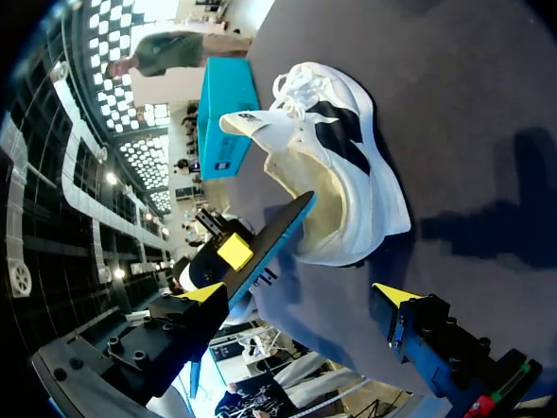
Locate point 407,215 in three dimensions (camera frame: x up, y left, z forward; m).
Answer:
(-0.006, -0.136, 0.180)

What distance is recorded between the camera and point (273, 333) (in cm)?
327.0

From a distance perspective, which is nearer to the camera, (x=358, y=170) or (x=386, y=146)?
(x=358, y=170)

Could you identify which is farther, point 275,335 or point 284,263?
point 275,335

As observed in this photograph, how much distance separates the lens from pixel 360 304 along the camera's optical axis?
0.888 feet

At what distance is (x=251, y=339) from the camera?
320.3 cm

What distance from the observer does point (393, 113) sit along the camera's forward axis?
7.01 inches

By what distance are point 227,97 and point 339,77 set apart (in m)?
0.366

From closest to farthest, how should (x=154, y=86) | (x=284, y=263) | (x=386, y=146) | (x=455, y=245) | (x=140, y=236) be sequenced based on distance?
(x=455, y=245) < (x=386, y=146) < (x=284, y=263) < (x=154, y=86) < (x=140, y=236)

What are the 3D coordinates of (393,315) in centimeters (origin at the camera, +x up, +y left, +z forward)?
(-4.7, -5.0, 6.8)

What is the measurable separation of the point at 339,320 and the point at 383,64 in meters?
0.419

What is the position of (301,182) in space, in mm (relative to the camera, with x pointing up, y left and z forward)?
(29, -25, 217)

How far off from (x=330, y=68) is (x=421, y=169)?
178mm

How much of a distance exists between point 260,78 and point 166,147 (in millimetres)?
7133

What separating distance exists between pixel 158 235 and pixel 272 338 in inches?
235.33

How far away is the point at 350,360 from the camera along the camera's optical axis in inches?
11.94

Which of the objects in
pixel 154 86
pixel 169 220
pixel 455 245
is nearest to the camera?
pixel 455 245

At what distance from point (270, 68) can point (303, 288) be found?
1.795 ft

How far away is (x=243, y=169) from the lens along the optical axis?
2.279 feet

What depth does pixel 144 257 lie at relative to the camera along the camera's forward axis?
19.813ft

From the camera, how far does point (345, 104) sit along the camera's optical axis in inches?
7.60

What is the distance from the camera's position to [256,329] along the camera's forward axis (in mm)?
3445

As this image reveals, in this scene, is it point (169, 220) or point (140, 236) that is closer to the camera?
point (140, 236)
